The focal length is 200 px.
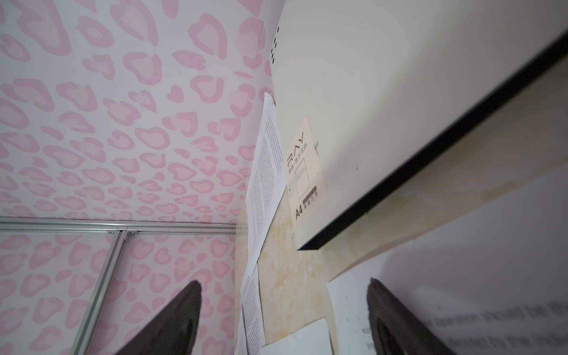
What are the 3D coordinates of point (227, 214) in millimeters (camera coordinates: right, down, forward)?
(-212, 134, 765)

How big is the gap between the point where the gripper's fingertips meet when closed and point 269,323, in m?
0.226

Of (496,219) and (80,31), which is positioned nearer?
(496,219)

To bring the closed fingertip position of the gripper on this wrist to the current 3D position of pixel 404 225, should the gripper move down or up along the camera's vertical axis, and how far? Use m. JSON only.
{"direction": "up", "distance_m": 0.029}

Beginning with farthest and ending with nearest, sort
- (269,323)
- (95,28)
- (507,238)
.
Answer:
1. (95,28)
2. (269,323)
3. (507,238)

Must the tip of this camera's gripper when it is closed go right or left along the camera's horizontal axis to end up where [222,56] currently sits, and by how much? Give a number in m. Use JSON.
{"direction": "left", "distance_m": 0.107}

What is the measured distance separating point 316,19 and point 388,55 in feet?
0.379

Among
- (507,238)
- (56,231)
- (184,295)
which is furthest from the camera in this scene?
(56,231)

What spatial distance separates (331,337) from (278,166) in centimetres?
20.6

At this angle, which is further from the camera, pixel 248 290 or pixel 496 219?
pixel 248 290

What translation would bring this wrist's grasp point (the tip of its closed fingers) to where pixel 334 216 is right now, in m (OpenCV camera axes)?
(0.034, -0.028, 0.029)

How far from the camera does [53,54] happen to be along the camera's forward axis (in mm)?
334

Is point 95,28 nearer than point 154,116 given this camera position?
Yes

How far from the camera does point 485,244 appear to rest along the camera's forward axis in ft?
0.215

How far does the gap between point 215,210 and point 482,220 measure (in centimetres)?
74.3

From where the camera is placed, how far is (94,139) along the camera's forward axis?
461mm

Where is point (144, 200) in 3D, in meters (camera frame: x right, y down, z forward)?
(-0.446, 0.069, 0.644)

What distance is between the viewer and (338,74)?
0.440ft

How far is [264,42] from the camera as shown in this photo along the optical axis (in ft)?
1.149

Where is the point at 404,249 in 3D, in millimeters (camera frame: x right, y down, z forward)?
(57, 31, 93)

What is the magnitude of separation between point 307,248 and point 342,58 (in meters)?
0.132

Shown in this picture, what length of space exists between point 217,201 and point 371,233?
0.640 metres

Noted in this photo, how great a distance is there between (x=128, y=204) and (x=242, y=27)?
2.047 feet

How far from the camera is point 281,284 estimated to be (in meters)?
0.245

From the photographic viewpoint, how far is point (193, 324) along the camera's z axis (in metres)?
0.086

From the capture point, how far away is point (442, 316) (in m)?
0.076

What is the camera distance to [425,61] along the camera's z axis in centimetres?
7.8
